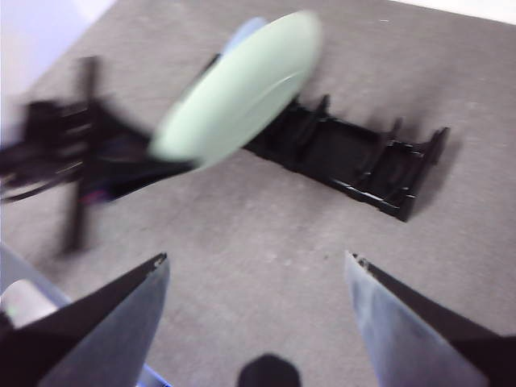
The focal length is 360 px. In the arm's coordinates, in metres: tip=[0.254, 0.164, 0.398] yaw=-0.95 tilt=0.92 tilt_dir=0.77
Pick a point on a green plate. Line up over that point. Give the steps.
Green plate: at (238, 89)
Going straight down, the gripper lands at: (314, 365)
Gap right in the picture: about -0.046 m
Gap up in the picture: about 0.210 m
Picture right, in the arm's axes = (cos(yaw), sin(yaw)) = (cos(-0.95), sin(-0.95)) = (0.582, -0.813)
Picture up, in the arm's axes = (-sin(yaw), cos(yaw)) = (0.813, 0.582)
Move = gap right * picture right + gap up * picture up = -0.046 * (0.582, -0.813) + 0.210 * (0.813, 0.582) = (0.144, 0.160) m
Target = tip + move = (0.254, 0.164) + (0.144, 0.160) = (0.398, 0.324) m
Length of the move = sqrt(0.144^2 + 0.160^2) = 0.215 m
Lined up before the move (within 0.02 m)? 0.215 >= 0.02, so no
